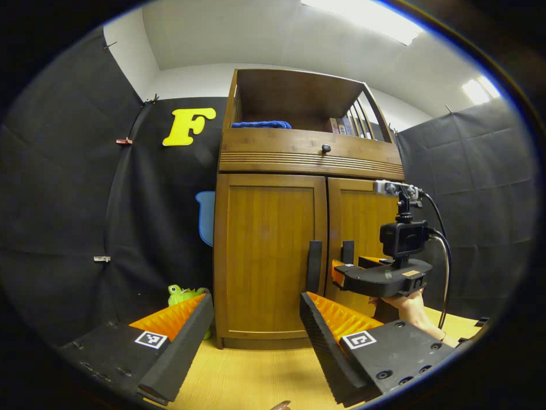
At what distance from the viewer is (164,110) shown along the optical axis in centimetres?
96.8

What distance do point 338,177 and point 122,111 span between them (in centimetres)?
122.0

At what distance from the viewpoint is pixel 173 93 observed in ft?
3.511

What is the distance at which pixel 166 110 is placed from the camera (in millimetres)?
968

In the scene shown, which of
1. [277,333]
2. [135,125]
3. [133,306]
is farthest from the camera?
[135,125]

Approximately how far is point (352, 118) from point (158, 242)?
1.259m

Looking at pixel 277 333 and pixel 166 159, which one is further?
pixel 166 159

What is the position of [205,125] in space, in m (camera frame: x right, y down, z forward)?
(-0.402, -0.555, 0.986)

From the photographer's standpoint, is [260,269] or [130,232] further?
[130,232]

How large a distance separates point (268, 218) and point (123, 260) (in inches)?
32.00

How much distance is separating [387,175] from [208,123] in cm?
100.9

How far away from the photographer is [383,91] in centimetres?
169.4

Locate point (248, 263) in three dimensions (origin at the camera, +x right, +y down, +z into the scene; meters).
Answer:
(-0.058, 0.160, 0.425)

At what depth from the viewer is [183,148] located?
917mm

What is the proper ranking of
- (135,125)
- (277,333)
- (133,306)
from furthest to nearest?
1. (135,125)
2. (133,306)
3. (277,333)

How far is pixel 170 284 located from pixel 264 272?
2.100ft

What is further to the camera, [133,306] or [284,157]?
[133,306]

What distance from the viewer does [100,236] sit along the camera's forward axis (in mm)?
585

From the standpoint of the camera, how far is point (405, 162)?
121.9 centimetres

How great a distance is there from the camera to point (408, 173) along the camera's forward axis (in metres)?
1.188

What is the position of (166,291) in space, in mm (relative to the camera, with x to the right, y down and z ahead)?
(-526, 493, 726)

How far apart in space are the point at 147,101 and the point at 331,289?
1.671m

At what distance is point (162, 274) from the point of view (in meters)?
0.743
